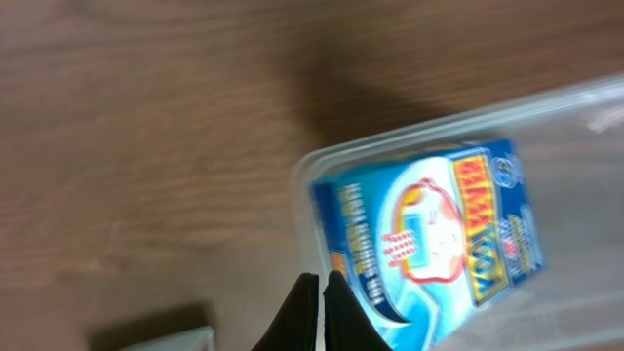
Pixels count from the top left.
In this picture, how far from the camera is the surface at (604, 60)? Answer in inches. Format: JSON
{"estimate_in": 10.1}
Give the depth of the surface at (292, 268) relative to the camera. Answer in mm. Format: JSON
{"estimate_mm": 274}
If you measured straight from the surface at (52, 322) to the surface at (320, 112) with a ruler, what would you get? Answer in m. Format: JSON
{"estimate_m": 0.315}
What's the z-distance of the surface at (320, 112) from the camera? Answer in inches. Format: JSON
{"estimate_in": 10.8}
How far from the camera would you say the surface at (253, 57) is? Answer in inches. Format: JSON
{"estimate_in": 11.1}
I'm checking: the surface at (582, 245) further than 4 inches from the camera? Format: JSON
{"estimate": true}
